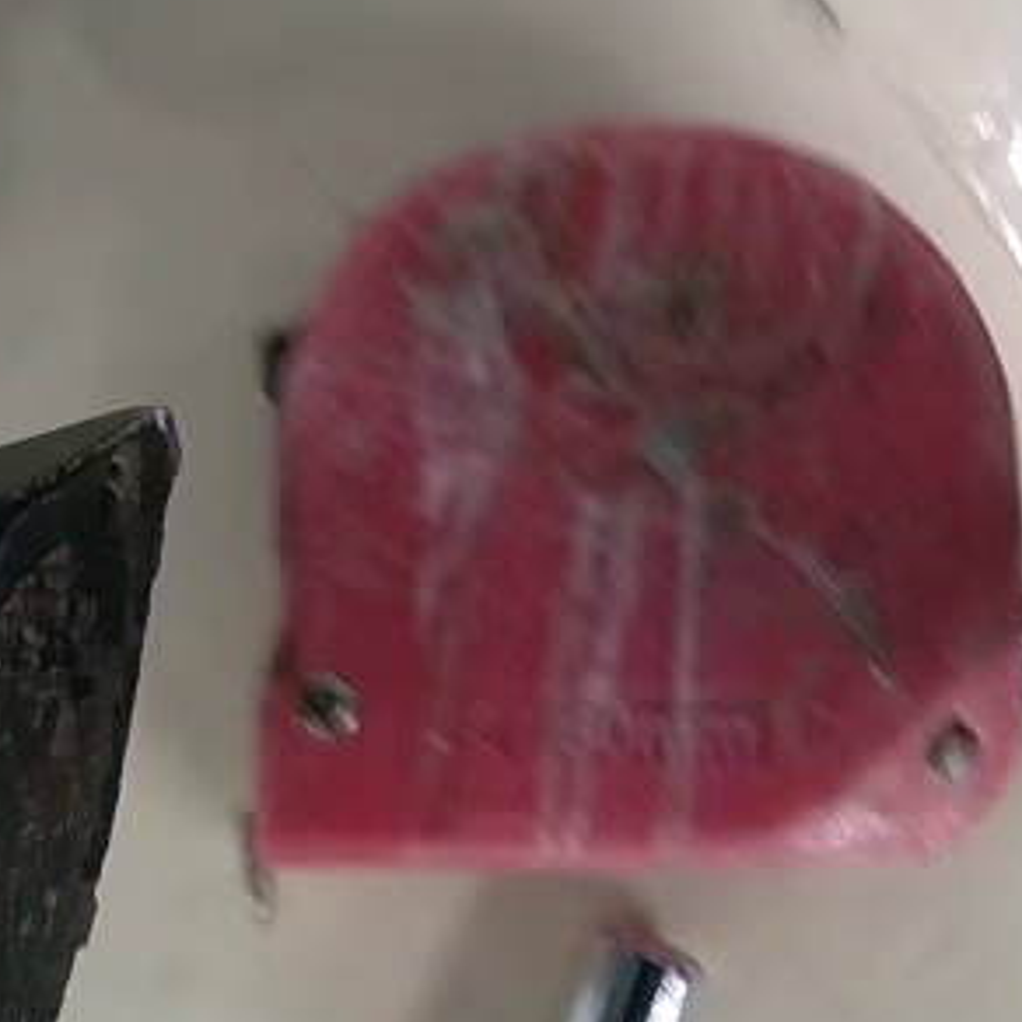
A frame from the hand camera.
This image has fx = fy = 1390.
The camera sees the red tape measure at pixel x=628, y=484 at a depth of 9.5 centimetres.
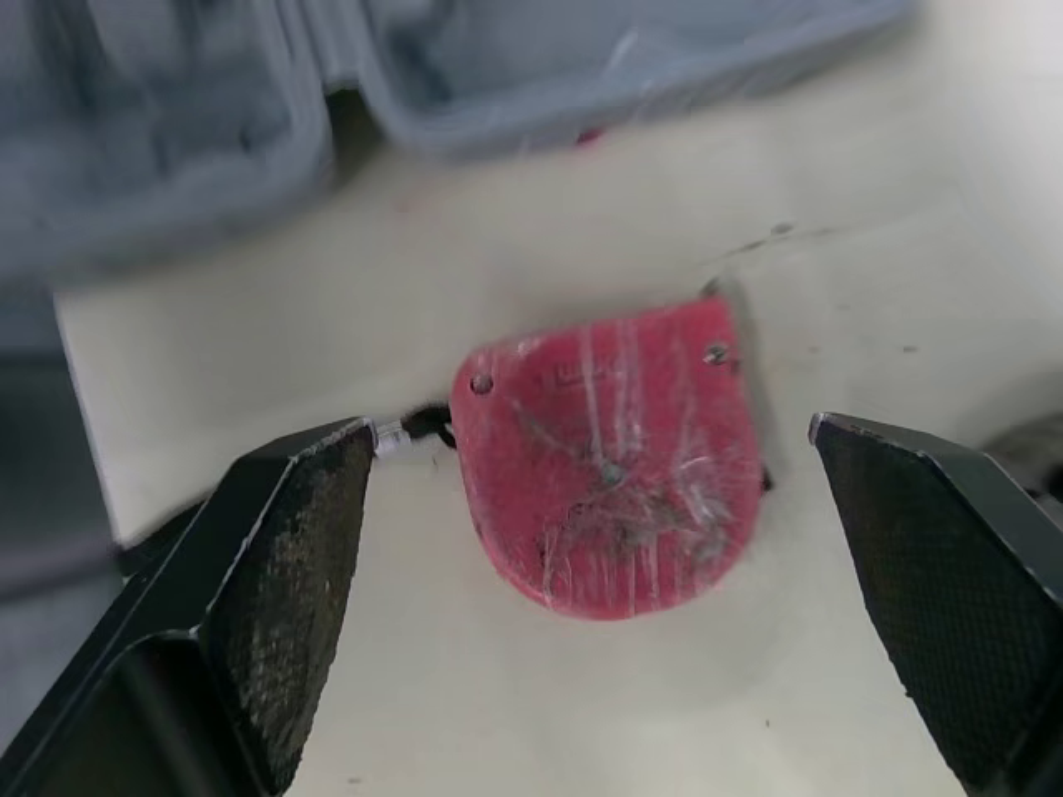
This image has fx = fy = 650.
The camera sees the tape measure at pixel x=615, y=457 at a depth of 11.5 centimetres.
